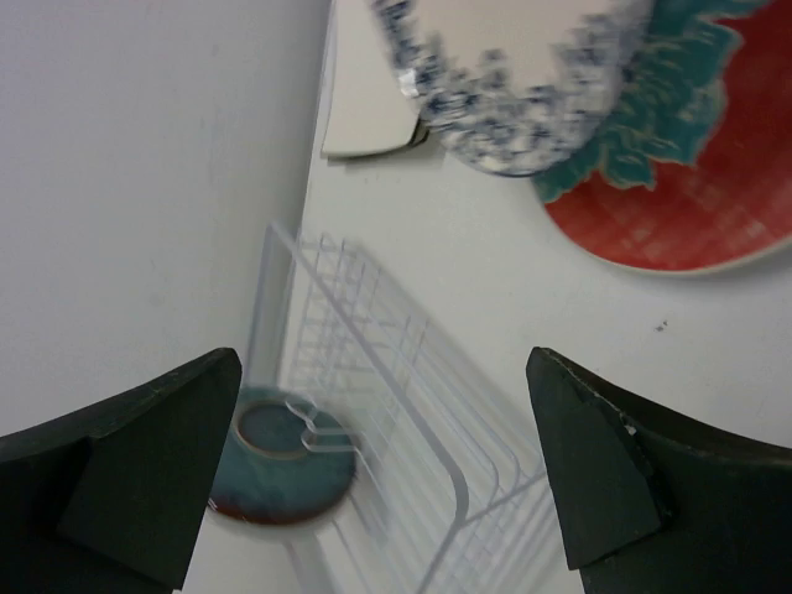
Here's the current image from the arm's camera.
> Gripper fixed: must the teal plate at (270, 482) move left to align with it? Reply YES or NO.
NO
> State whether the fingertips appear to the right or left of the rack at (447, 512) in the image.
left
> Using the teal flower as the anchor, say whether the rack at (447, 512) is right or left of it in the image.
left
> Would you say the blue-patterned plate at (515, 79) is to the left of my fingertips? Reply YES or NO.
NO
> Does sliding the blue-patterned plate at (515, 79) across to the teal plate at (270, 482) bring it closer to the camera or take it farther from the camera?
farther
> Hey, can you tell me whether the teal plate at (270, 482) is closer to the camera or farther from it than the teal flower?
farther
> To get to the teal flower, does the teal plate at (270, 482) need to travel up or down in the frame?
up
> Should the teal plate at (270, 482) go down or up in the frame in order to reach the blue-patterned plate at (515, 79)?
up
